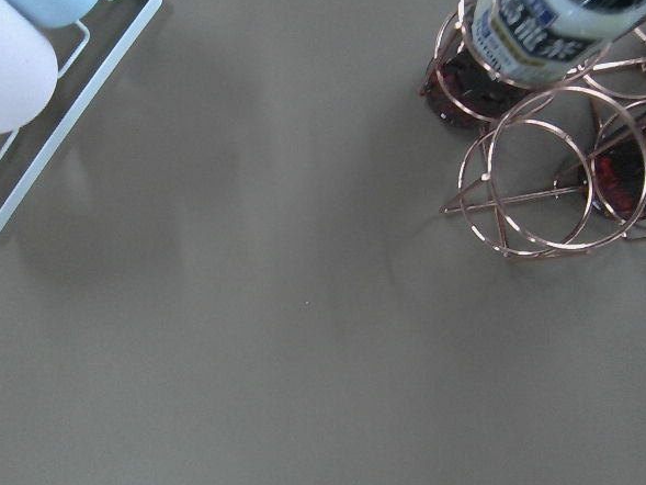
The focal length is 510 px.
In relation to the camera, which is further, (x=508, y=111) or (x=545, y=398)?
(x=545, y=398)

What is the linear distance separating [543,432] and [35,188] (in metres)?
0.430

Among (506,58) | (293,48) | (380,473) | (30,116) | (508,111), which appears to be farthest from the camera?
(293,48)

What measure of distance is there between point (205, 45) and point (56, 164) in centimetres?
15.0

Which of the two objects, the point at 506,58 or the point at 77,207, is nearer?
the point at 506,58

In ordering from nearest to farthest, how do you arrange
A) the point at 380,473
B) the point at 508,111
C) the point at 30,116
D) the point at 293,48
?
1. the point at 30,116
2. the point at 508,111
3. the point at 380,473
4. the point at 293,48

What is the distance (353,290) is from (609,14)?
0.773ft

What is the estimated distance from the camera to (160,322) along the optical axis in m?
0.388

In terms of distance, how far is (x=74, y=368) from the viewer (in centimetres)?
38.6

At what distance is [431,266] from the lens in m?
0.389

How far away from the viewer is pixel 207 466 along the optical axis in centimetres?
37.9

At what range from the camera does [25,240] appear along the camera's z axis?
1.292 feet

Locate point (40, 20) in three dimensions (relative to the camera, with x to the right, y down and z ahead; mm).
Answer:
(-180, -142, 322)

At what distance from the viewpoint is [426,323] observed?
386mm

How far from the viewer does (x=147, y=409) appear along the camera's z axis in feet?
1.255

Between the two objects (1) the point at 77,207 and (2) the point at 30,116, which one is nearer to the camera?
(2) the point at 30,116

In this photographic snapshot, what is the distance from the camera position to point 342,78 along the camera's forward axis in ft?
1.317

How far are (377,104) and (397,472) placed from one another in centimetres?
27.8

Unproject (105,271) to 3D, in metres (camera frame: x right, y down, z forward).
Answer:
(-0.167, 0.022, 0.391)

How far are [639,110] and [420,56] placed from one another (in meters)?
0.174

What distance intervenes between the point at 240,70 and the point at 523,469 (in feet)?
1.215

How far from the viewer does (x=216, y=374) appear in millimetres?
384

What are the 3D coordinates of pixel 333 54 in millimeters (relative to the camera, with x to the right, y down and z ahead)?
(9, -148, 403)
